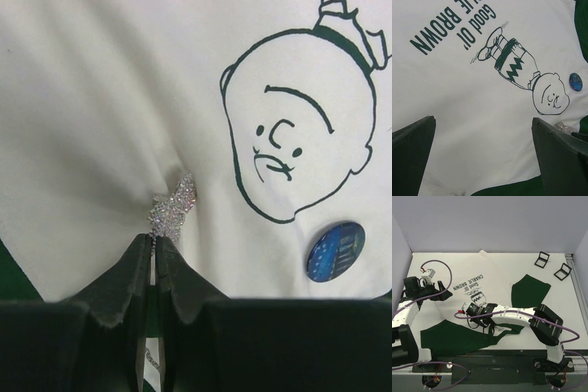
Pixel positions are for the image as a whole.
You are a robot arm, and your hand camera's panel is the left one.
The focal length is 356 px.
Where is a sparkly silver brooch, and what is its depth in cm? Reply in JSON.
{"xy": [172, 205], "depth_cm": 16.2}
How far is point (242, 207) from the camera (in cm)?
18.4
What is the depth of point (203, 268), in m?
0.19
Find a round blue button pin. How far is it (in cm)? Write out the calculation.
Position in the image: (336, 252)
Opposite edges: (309, 278), (360, 226)
Size in pixels = √((360 − 309)² + (278 − 226)²) = 73 px
Real size ≈ 4.4 cm
Distance = focal length × real size / size in pixels = 356 × 4.4 / 73 = 21.5 cm
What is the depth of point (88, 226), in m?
0.16
